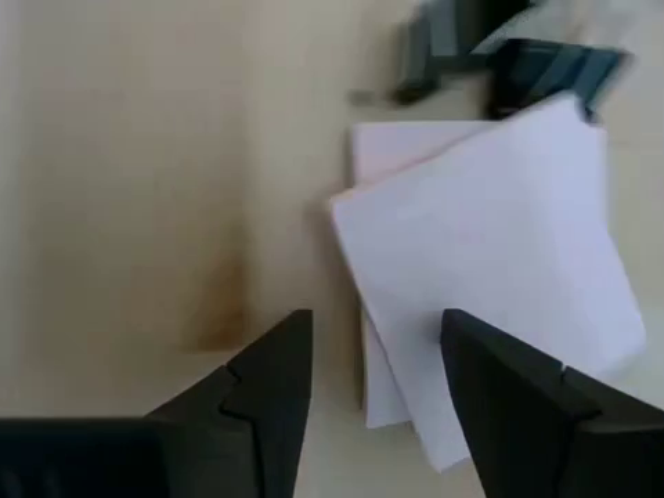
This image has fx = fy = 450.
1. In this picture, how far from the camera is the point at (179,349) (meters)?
Depth: 0.105 m.
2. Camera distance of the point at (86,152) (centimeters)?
Approximately 9.4 cm.
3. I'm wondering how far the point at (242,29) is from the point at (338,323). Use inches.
~3.0 in
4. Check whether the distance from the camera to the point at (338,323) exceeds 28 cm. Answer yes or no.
no
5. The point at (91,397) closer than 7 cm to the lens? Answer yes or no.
no
